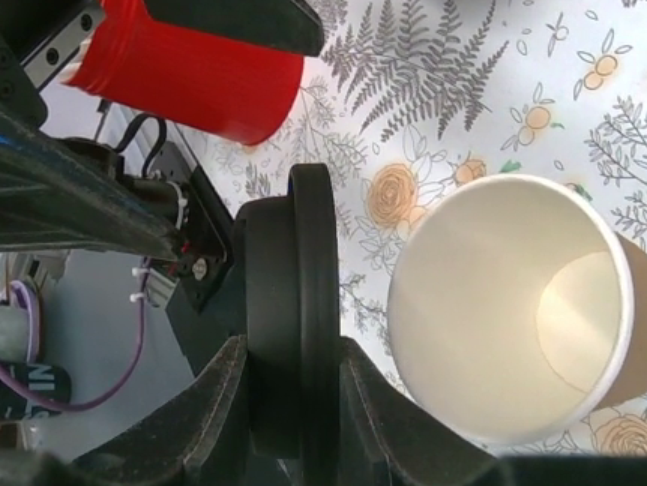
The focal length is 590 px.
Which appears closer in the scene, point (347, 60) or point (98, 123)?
point (347, 60)

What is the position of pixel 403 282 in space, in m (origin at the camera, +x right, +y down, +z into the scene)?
(0.030, 0.015, 0.226)

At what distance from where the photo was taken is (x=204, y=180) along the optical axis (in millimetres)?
548

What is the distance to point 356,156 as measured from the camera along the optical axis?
0.392 meters

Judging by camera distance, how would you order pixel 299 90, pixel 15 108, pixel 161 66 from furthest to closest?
pixel 299 90 > pixel 161 66 > pixel 15 108

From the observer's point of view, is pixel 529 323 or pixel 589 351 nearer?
pixel 589 351

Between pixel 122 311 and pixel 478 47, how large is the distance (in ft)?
1.558

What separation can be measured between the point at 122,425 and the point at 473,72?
1.616 ft

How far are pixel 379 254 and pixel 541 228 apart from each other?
0.138 meters

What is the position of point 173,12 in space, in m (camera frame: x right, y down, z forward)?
(-0.055, -0.084, 0.217)

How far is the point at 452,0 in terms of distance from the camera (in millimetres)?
352

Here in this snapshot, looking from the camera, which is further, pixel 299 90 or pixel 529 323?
pixel 299 90

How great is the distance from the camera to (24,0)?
200mm

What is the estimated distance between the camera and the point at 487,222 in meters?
0.225

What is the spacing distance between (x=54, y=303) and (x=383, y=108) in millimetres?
647

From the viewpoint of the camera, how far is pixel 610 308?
0.835 feet

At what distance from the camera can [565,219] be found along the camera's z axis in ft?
0.721

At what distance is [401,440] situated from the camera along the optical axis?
8.1cm

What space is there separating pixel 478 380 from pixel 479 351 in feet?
0.061

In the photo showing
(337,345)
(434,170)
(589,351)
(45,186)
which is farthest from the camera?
(434,170)

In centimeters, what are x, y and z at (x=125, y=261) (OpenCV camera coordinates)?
(-22.4, 2.1, 65.9)

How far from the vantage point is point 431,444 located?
0.079 metres

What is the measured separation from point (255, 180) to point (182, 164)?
0.446 feet
